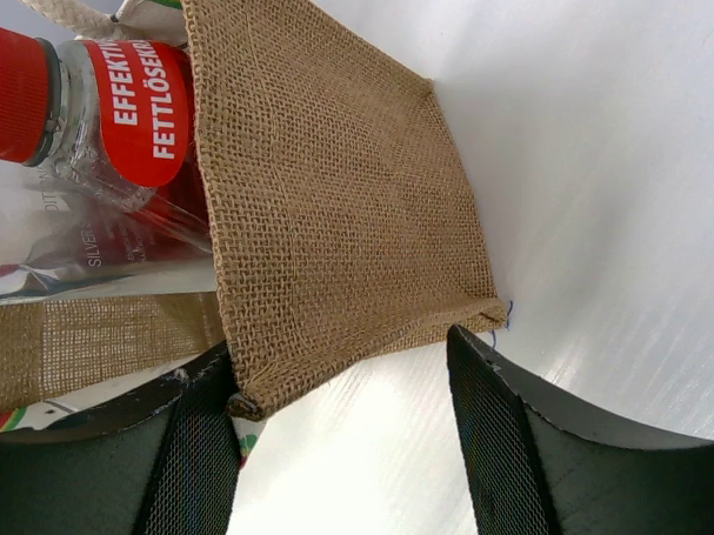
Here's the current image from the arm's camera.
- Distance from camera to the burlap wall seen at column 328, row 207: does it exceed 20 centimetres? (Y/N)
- N
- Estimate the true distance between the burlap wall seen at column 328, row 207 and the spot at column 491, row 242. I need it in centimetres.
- 11.4 centimetres
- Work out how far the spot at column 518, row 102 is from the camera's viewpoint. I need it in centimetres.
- 22.1 centimetres
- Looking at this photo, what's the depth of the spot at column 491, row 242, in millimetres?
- 226 millimetres
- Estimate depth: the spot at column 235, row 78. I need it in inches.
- 5.1 inches
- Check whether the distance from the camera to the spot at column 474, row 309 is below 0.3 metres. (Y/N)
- Y
